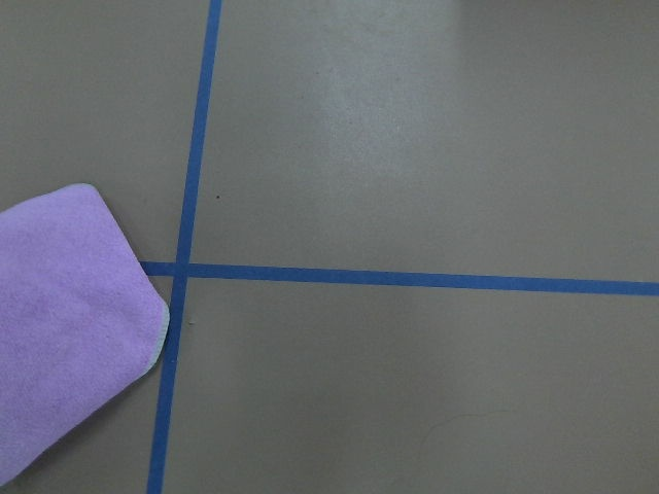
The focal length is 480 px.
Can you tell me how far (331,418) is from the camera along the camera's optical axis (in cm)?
32.6

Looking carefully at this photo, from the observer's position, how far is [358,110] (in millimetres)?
380

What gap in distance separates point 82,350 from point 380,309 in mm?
198

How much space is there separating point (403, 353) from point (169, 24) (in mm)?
325

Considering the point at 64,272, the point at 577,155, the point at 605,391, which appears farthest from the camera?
the point at 577,155

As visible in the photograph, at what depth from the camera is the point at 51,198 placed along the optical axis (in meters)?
0.326

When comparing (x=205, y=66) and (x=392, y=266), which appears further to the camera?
(x=205, y=66)

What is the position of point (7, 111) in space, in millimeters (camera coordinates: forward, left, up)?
(374, 255, 106)

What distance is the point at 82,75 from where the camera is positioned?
38.2cm

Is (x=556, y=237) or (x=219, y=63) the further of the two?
(x=219, y=63)

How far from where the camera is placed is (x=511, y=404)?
1.083ft

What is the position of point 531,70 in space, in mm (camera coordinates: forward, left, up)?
(391, -165, 144)

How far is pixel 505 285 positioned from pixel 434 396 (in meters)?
0.096

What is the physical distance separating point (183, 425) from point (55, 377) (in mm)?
87

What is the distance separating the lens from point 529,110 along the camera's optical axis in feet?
1.255

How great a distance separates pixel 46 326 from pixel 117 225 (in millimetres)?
86

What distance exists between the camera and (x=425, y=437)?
0.324 m

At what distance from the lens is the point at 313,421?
0.325 metres

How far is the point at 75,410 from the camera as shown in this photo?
0.963 ft

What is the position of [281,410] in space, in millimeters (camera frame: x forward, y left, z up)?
(326, 34, -113)

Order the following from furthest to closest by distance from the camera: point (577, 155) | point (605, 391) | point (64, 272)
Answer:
1. point (577, 155)
2. point (605, 391)
3. point (64, 272)

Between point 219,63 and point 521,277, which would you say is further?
point 219,63

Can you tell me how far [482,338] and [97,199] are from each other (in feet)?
0.962
